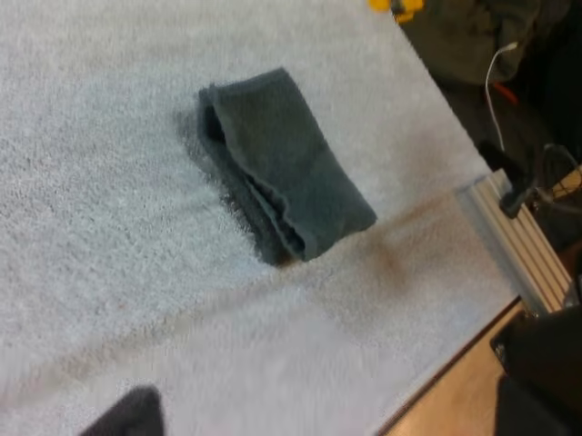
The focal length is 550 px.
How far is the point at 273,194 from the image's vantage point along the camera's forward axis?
0.406 meters

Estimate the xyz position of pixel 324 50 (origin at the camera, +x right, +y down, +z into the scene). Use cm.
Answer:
(2.0, -16.9, 53.1)

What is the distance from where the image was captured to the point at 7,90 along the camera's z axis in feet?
1.144

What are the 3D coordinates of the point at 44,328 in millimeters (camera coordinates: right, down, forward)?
(-142, 56, 306)

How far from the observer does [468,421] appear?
457mm

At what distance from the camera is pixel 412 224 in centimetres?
52.3

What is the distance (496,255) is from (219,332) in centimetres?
33.1

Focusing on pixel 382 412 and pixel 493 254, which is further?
pixel 493 254

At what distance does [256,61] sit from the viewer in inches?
18.58

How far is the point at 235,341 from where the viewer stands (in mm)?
367

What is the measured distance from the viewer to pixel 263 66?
47.3 cm

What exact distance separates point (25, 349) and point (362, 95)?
375 millimetres

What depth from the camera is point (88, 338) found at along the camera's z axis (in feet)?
1.040

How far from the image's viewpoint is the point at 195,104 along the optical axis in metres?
0.424

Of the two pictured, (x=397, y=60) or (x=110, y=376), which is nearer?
(x=110, y=376)

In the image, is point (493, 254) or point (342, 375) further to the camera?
point (493, 254)

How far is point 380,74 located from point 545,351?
1.021 ft

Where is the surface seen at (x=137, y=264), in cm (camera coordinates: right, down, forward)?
(-10.5, 2.4, 35.2)

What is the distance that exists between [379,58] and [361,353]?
1.055ft

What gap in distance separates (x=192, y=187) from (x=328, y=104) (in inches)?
6.83

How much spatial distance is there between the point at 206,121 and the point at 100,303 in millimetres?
155
